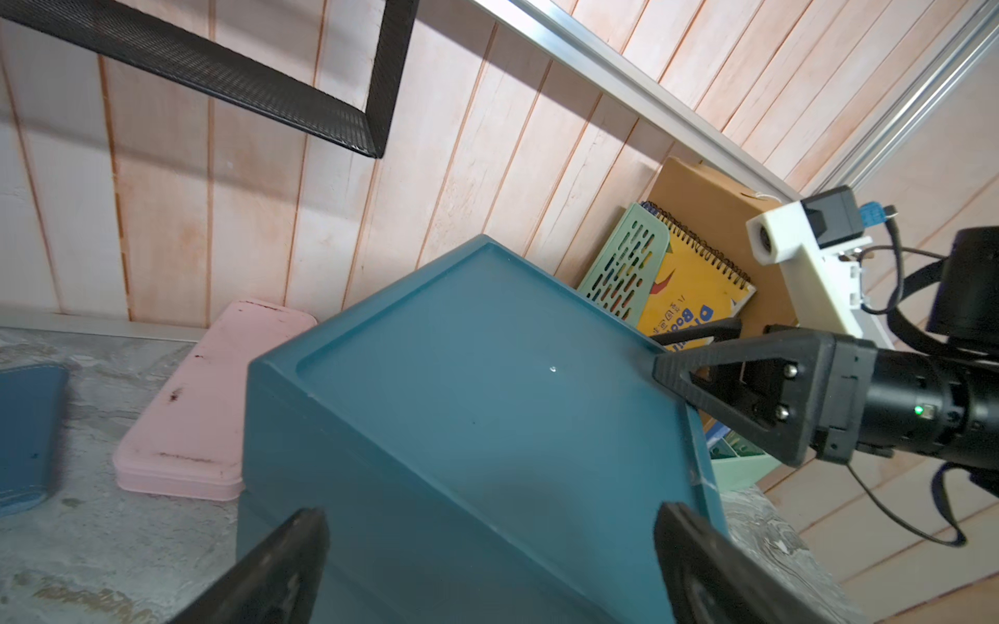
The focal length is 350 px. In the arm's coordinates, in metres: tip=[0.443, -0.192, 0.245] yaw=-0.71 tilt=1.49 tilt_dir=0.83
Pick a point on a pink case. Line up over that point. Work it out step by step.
Pink case: pixel (178, 456)
Where the gripper would land: (485, 524)
Gap right in the picture ≈ -0.162 m
Gap up in the picture ≈ 0.111 m
Picture right, in the arm's axes = (cos(yaw), sin(yaw)) = (cos(-0.71), sin(-0.71)) = (0.758, -0.652)
Picture up, in the arm's axes = (-sin(yaw), cos(yaw)) = (0.652, 0.758)
Move = gap right × picture right + gap up × picture up = -0.162 × (0.758, -0.652) + 0.111 × (0.652, 0.758) = (-0.050, 0.190) m
New position = tip + move = (0.443, -0.192) + (-0.050, 0.190) = (0.393, -0.002) m
Length of the move = √((-0.050)² + 0.190²) = 0.196 m
Lined up already (within 0.02 m)? 0.196 ≥ 0.02, so no
